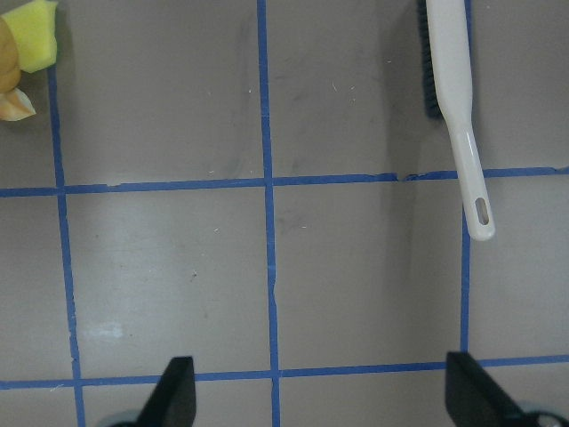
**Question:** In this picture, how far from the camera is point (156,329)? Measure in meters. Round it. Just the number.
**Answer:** 0.50

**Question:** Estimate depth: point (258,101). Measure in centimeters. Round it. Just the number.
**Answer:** 48

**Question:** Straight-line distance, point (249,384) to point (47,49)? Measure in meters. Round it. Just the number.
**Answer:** 0.45

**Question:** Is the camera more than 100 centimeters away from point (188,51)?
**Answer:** No.

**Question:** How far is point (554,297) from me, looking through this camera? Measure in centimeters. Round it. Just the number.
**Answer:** 51

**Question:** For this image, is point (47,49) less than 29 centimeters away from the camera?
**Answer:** No.

